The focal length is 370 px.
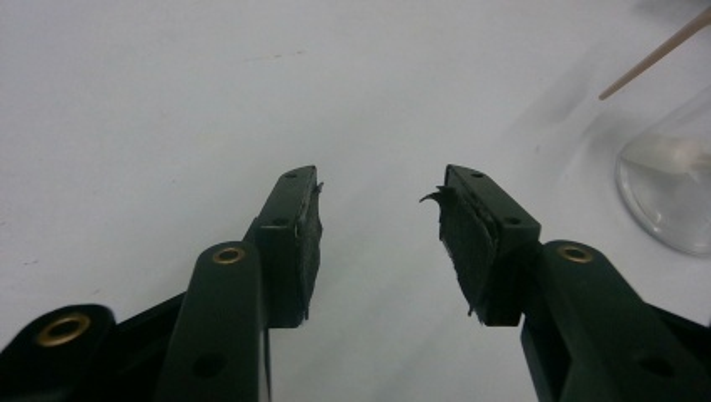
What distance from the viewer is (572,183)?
0.683 ft

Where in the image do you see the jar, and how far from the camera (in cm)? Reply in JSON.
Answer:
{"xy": [671, 191], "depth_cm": 21.2}

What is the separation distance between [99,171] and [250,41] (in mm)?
113

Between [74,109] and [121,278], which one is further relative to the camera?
[74,109]

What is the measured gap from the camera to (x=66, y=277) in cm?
15.6

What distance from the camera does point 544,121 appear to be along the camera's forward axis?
224 mm

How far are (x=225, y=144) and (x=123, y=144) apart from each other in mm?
51

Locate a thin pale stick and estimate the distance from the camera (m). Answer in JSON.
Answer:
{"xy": [658, 54], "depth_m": 0.174}

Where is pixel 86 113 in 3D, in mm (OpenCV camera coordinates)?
(-142, -46, 190)

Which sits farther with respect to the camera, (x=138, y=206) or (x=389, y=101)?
(x=389, y=101)

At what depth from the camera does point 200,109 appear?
0.652ft

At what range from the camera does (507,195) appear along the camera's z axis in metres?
0.09

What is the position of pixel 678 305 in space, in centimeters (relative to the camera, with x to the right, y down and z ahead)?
(16.6, 5.4, 18.6)

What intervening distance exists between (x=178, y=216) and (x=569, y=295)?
0.16 m

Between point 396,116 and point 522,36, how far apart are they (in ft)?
0.40

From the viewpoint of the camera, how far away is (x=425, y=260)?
0.18 meters

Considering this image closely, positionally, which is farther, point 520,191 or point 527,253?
point 520,191

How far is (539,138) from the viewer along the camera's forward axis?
21.8 cm

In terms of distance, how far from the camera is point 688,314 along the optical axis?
0.18 meters
